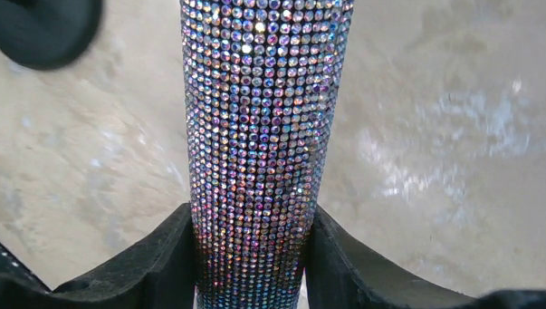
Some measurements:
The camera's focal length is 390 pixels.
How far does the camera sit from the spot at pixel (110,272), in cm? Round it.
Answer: About 8cm
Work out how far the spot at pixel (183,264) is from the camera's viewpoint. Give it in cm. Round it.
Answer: About 9cm
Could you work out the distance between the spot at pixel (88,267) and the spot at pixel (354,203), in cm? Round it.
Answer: About 24cm
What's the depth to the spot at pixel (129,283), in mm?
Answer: About 67mm
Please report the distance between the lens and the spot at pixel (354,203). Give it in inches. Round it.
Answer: About 12in
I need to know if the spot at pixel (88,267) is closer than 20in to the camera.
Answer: Yes
